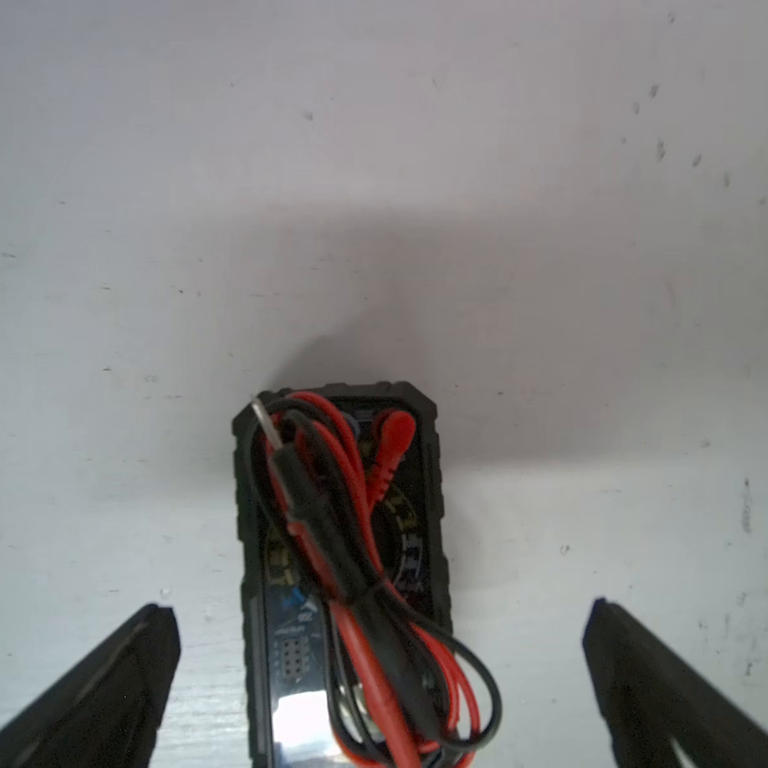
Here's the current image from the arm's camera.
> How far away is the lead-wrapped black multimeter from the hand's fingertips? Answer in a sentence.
The fingertips are 0.053 m from the lead-wrapped black multimeter.
